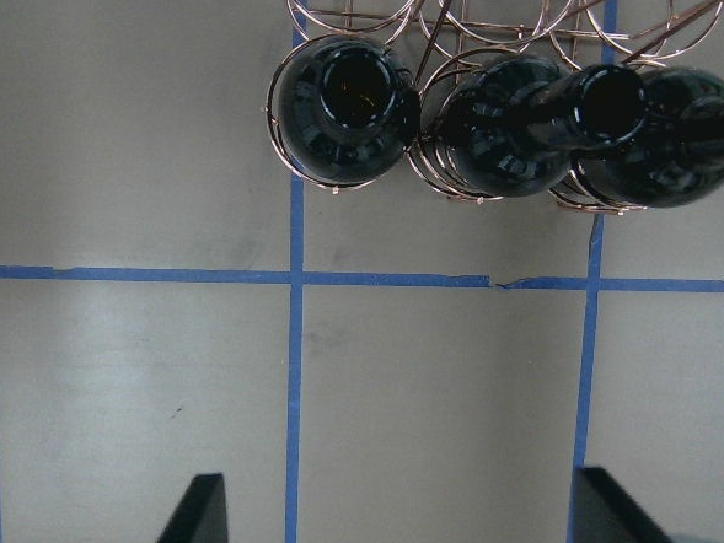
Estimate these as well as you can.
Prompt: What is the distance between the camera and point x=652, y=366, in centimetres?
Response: Around 46.8 cm.

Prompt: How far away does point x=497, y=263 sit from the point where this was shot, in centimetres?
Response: Around 45.3 cm.

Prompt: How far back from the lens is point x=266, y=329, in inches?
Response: Around 17.9 in.

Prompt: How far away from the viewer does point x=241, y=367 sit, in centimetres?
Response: Around 45.7 cm.

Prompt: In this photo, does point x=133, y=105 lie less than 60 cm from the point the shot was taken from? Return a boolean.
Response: True

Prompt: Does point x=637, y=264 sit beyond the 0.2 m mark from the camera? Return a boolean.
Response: True

